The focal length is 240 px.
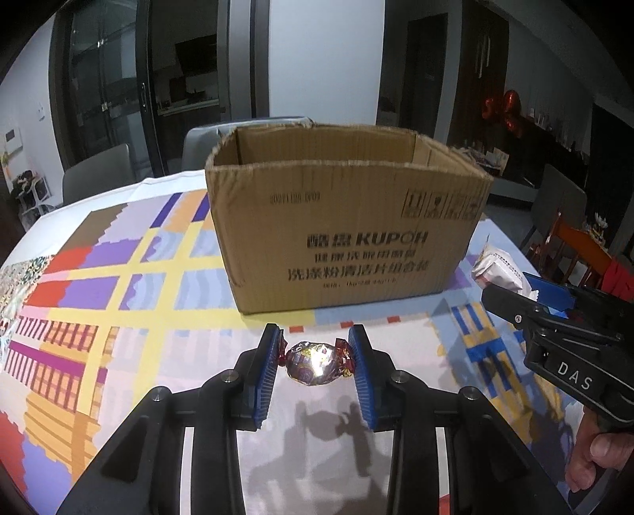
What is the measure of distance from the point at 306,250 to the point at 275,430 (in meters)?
0.145

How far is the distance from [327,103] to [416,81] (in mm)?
2239

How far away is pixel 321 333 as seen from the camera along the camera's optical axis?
226 millimetres

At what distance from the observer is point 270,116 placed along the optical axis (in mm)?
1091

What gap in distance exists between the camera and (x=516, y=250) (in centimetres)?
33.5

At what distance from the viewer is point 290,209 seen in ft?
0.520

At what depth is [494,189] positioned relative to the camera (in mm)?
1904

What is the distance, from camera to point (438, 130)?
6.731 ft

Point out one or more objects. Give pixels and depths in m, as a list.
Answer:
- colourful patchwork tablecloth (130, 277): 0.269 m
- shiny foil-wrapped candy (317, 366): 0.104 m
- open-topped cardboard box (349, 221): 0.172 m

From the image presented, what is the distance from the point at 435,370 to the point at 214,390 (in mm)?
204

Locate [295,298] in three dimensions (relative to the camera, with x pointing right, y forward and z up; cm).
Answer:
(-1.8, 22.7, -2.8)

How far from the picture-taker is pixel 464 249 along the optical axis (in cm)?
21.2

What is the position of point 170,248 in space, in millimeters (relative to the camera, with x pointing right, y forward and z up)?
(-210, 313, 30)

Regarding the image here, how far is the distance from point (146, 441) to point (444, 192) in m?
0.215

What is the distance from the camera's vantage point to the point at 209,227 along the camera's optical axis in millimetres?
351

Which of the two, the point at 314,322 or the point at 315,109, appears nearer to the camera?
the point at 314,322

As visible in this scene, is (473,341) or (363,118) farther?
(363,118)
